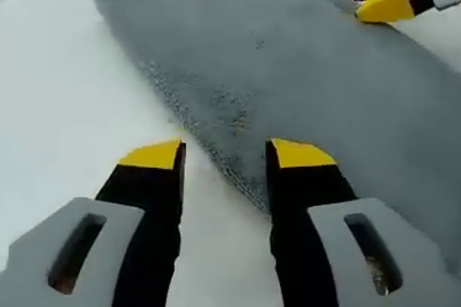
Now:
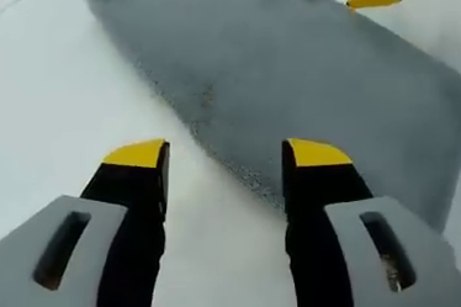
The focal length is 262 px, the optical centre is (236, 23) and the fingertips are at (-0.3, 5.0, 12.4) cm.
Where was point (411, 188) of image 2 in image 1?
[433, 213]
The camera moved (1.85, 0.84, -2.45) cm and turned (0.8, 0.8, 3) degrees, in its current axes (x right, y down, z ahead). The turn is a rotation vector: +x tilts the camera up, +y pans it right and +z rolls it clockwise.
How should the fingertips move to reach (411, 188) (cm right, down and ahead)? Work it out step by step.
Match in image 1: (433, 213)
Lens distortion: too large to triangulate
Depth by eye ≈ 11.7 cm
Right of the camera ≈ 11.6 cm
Down from the camera ≈ 10.9 cm
Offset = (right, down, depth) - fingertips = (11.6, 10.9, 11.7) - (-0.3, 5.0, 12.4) = (11.9, 5.9, -0.7) cm
Is that point where the fingertips would close? no
